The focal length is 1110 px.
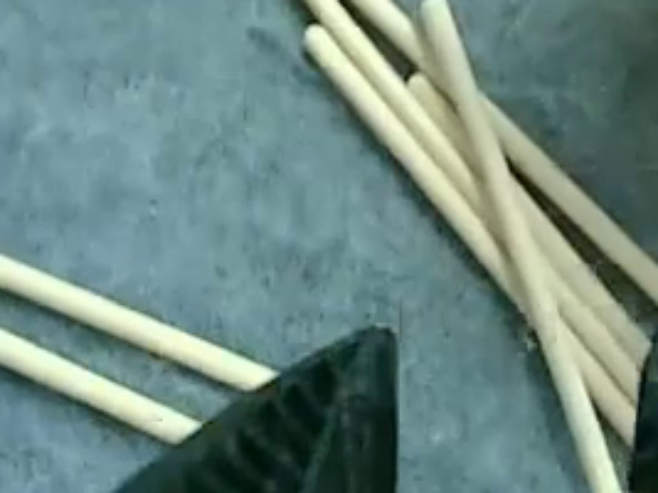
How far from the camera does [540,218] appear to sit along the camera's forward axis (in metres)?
0.226

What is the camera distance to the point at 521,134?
23.0 centimetres

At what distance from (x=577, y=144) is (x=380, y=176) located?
0.141 ft

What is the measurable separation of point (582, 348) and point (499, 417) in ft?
0.072

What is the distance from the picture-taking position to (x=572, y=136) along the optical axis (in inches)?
9.17

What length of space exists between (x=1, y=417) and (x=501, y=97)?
0.387 feet

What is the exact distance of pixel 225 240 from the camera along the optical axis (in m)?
0.232

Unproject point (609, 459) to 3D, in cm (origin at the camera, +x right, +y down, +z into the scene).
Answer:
(5.6, 4.2, 22.0)

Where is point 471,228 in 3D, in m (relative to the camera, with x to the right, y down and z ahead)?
(0.029, -0.004, 0.226)

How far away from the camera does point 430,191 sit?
0.748ft

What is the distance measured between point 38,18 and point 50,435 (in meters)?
0.085

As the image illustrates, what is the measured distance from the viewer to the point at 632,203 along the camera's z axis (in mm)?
231

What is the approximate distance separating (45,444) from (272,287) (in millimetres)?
52

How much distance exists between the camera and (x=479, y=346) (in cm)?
22.8

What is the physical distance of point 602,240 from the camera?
22.7cm

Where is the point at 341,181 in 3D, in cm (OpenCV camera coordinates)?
(0.3, -1.4, 23.3)

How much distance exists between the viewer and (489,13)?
0.778 ft

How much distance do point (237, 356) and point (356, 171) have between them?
4.4 cm
